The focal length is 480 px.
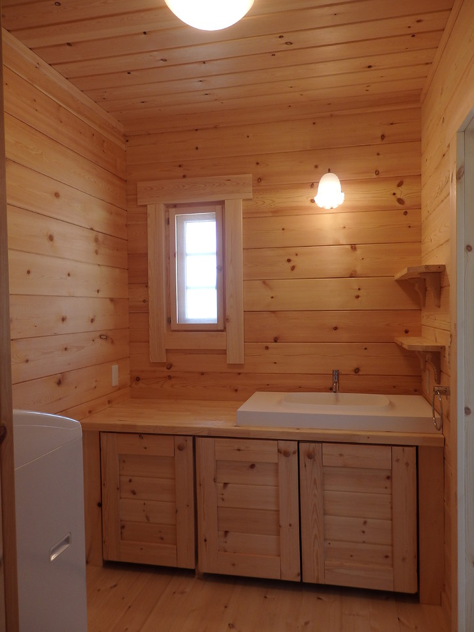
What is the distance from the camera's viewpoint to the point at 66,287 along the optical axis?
89.9 inches

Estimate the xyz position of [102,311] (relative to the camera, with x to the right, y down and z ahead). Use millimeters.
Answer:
(-742, -23, 2646)

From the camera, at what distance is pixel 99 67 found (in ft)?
7.18

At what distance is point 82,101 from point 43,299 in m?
1.08

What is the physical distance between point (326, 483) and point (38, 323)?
4.79 ft

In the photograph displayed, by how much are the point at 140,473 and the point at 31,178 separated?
4.80 ft

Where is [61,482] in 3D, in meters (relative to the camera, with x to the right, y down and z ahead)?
(-0.51, 0.49, 1.40)

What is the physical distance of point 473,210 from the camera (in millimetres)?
1730

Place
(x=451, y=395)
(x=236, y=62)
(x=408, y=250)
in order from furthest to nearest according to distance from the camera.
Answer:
(x=408, y=250), (x=236, y=62), (x=451, y=395)

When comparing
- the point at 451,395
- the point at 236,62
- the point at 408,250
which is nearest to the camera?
the point at 451,395

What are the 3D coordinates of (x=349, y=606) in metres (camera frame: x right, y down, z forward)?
(0.49, 1.27, 2.09)

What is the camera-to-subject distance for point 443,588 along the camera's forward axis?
2.04 metres

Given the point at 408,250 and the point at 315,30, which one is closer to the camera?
the point at 315,30

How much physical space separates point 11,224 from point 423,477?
202 centimetres

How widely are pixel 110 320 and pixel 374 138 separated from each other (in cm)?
178

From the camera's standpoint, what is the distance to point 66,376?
228cm

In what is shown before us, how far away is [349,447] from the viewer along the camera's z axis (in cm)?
214

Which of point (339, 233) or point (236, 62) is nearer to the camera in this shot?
point (236, 62)

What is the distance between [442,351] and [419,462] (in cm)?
50

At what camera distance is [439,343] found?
2.09 metres

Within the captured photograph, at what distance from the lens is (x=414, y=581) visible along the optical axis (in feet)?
6.86

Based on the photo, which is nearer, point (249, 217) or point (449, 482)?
point (449, 482)

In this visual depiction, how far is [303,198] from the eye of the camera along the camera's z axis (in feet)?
8.89
